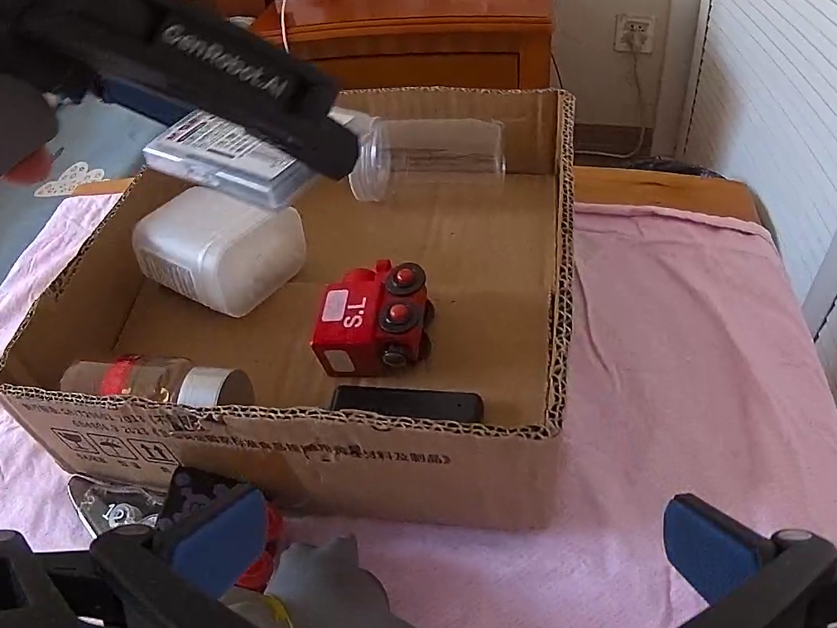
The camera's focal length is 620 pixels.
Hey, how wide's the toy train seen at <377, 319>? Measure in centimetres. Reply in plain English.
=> Measured across, the toy train seen at <377, 319> comes to 5.5 cm.
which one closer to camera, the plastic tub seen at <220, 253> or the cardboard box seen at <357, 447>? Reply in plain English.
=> Between the cardboard box seen at <357, 447> and the plastic tub seen at <220, 253>, the nearer to the camera turns out to be the cardboard box.
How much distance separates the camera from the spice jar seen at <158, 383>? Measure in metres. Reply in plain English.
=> Seen from the camera, the spice jar seen at <158, 383> lies at a depth of 0.239 m.
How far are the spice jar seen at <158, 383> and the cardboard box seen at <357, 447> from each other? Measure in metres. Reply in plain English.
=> Between the spice jar seen at <158, 383> and the cardboard box seen at <357, 447>, the distance is 0.102 m.
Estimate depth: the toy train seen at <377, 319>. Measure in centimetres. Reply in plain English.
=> The toy train seen at <377, 319> is at a depth of 27.3 cm.
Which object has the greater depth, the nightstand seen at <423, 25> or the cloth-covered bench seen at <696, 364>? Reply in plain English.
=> From the camera's viewpoint, the farther of the nightstand seen at <423, 25> and the cloth-covered bench seen at <696, 364> is the nightstand.
